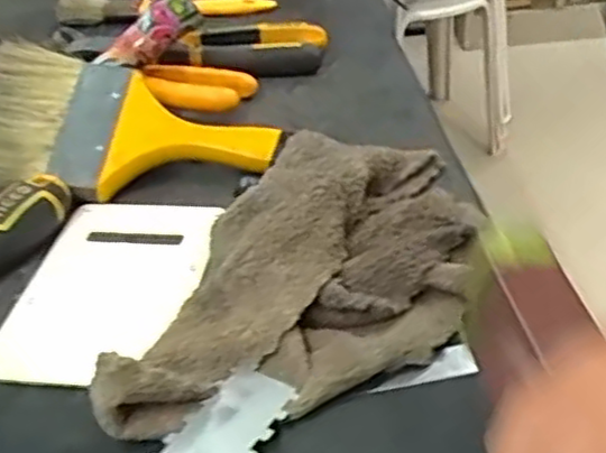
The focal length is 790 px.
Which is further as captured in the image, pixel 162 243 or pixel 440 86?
pixel 440 86

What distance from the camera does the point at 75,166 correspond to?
1.607 ft

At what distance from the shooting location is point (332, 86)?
591mm

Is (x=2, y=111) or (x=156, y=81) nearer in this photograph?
(x=2, y=111)

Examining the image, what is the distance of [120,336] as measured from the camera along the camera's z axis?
16.38 inches

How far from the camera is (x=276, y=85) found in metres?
0.59

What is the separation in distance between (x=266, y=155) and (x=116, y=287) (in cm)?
12.5

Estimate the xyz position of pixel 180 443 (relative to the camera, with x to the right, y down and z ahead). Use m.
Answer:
(-0.050, 0.089, 0.321)

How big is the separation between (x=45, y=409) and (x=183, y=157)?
193 mm

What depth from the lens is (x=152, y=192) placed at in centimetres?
48.6

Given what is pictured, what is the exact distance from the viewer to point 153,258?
0.44 metres

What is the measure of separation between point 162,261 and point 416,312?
0.491ft

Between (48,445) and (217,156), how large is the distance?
0.22m

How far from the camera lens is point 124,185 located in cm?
49.0

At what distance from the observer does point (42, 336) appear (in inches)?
15.79

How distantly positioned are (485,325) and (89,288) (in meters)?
0.23

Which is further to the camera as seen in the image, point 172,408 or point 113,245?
point 113,245

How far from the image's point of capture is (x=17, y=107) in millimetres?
508

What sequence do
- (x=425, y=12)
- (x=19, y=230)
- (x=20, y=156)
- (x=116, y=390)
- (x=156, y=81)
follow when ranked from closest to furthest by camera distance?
(x=116, y=390) < (x=19, y=230) < (x=20, y=156) < (x=156, y=81) < (x=425, y=12)

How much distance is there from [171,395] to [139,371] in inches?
0.67

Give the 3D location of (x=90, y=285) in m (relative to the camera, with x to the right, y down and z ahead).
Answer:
(-0.115, 0.032, 0.429)

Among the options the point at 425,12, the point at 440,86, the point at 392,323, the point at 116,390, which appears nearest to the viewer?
the point at 116,390

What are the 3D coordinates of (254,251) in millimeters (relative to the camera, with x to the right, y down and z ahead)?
(-23, 12, 373)
